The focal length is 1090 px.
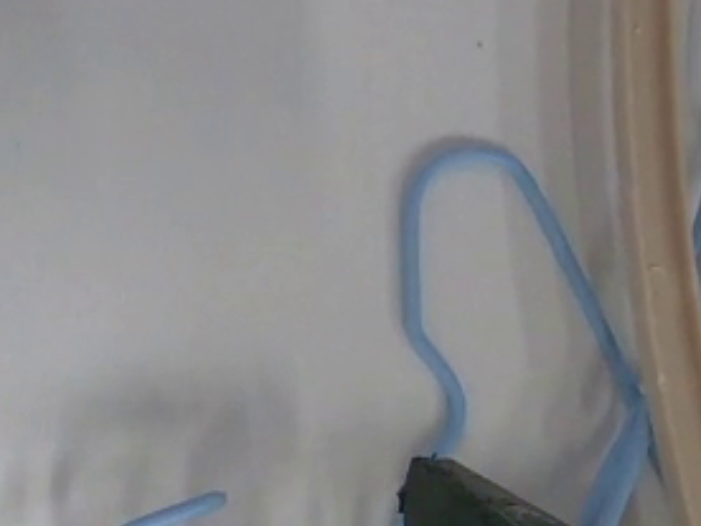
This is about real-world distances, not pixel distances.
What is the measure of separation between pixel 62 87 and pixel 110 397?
0.084 m

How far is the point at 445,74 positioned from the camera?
12.31 inches

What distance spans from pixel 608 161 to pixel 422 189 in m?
0.053

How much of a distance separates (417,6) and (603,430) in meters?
0.123

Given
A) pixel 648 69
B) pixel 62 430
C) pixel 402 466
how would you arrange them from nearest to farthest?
pixel 62 430, pixel 402 466, pixel 648 69

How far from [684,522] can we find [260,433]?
0.099 metres

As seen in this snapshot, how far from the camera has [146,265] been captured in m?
0.273

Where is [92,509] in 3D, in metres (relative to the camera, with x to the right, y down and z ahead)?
(-0.061, 0.059, 0.251)

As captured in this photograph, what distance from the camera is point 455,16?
31.9 cm

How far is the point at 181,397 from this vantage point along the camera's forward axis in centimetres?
26.5

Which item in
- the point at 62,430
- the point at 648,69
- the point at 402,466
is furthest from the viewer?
the point at 648,69

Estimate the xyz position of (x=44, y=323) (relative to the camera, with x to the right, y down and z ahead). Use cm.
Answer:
(-7.5, 1.5, 26.1)

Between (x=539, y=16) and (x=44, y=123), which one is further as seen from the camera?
(x=539, y=16)

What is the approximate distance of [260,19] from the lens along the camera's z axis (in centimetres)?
30.3

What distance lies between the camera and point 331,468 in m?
0.270

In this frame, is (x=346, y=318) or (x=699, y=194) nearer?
(x=346, y=318)

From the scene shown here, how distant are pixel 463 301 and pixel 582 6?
0.095 m

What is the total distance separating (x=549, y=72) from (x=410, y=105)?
41 mm

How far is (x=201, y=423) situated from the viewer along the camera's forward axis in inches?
10.43

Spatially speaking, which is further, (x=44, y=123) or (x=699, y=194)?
(x=699, y=194)

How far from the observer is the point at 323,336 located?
28.0cm

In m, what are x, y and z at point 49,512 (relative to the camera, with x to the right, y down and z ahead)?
(-0.071, 0.059, 0.248)

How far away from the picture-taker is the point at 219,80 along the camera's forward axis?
29.4 centimetres
